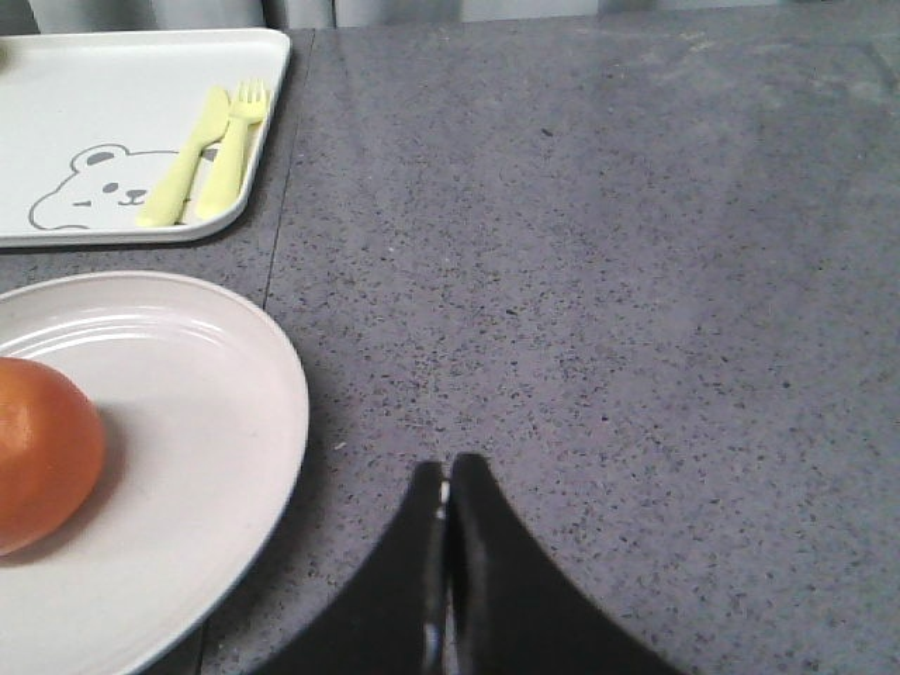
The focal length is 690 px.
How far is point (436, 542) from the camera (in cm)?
8.6
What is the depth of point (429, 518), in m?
0.09
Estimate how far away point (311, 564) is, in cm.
25.6
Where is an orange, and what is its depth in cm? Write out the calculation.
Position in the image: (51, 428)
Edges: (52, 369), (52, 530)
Span in pixels = 530 - 369 = 161 px
True span ≈ 5.8 cm
Depth = focal length · true span / span in pixels = 690 · 5.8 / 161 = 24.9 cm
